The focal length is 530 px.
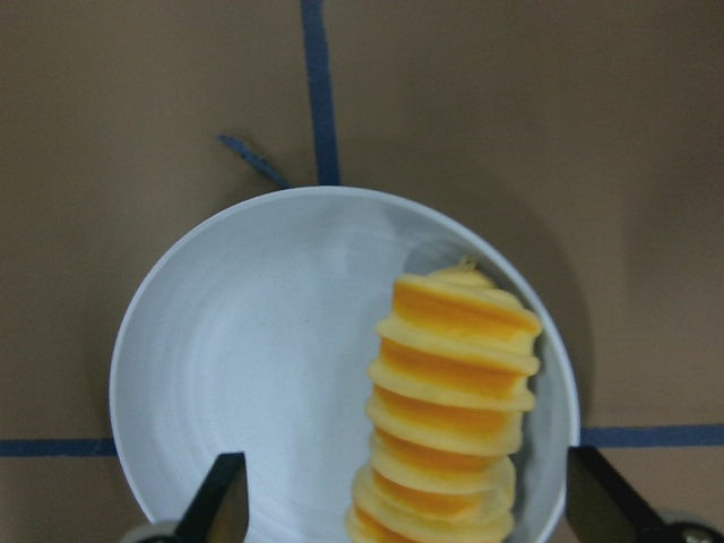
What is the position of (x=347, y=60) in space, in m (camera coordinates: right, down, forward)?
(-0.007, -0.088, 0.220)

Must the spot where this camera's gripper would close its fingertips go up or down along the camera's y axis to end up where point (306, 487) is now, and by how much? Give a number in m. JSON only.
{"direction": "down", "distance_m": 0.048}

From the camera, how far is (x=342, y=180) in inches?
9.08

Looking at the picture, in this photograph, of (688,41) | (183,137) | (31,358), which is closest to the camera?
(688,41)

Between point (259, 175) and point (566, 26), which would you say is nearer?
point (566, 26)

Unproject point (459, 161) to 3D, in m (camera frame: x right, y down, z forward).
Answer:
(0.040, -0.046, 0.220)

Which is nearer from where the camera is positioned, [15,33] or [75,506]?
[15,33]

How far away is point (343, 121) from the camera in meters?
0.225

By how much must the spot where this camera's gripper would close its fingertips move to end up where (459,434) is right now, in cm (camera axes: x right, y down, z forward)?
(2.3, 0.1, 2.9)

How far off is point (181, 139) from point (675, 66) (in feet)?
0.678

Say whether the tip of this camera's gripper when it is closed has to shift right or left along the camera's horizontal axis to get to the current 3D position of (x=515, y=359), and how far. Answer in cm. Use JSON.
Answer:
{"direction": "right", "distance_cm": 4.3}

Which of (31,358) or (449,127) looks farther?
(31,358)

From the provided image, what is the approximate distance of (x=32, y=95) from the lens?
247mm

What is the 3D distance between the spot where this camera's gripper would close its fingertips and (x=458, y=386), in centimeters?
4.0

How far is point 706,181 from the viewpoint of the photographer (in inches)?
8.11

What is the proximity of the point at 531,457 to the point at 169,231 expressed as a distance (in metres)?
0.191

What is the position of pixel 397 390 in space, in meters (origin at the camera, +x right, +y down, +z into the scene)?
(0.012, 0.044, 0.194)

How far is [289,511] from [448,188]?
175 millimetres

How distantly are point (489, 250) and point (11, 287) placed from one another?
0.783ft

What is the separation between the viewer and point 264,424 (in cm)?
25.6

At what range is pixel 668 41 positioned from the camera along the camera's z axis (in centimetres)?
19.9

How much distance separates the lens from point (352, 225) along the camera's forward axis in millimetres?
220

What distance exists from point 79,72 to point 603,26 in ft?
0.742

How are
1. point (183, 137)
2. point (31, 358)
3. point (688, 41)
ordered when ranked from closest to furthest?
point (688, 41)
point (183, 137)
point (31, 358)

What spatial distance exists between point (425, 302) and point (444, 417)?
4.2cm

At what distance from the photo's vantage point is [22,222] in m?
0.260

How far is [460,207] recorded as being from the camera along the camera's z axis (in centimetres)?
22.4
